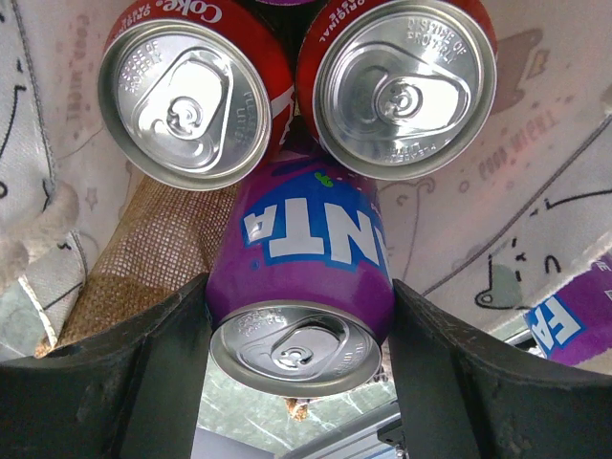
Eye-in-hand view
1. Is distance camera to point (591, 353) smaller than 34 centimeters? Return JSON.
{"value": true}
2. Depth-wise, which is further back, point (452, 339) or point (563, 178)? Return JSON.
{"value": "point (563, 178)"}
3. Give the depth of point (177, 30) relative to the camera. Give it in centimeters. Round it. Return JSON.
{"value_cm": 10}
